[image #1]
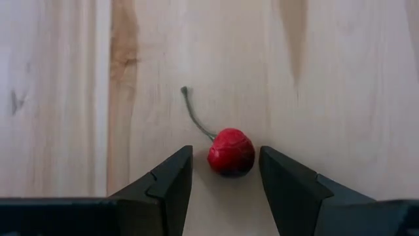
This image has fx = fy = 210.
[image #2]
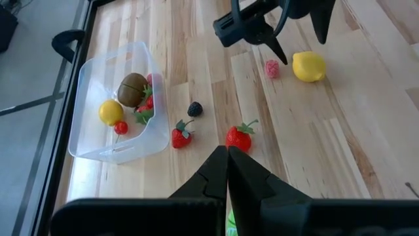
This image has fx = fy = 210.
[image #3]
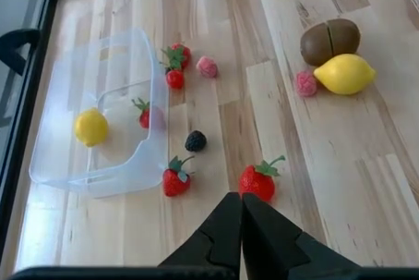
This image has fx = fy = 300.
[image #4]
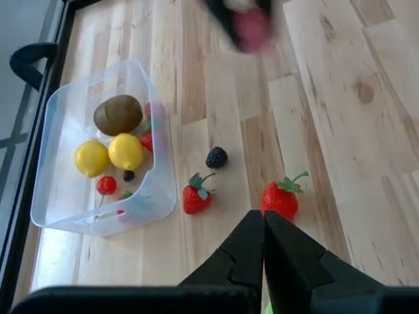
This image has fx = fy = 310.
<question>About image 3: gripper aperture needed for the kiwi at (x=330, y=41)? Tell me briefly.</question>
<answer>Approximately 3.9 cm.</answer>
